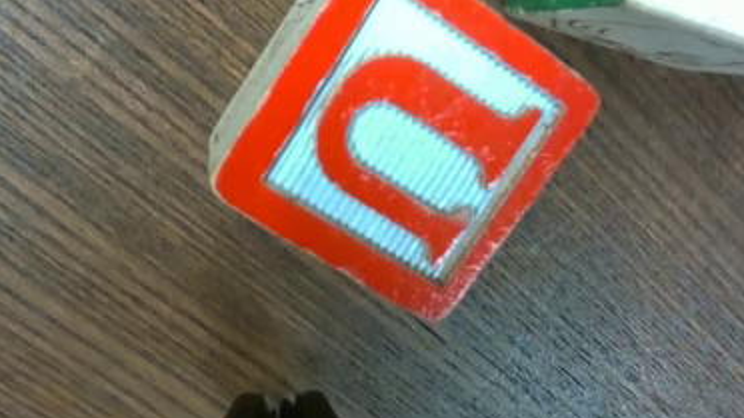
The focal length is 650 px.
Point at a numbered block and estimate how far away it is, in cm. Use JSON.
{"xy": [407, 119], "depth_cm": 6.5}
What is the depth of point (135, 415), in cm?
10.2
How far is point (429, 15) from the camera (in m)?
0.063
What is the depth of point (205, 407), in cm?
10.3
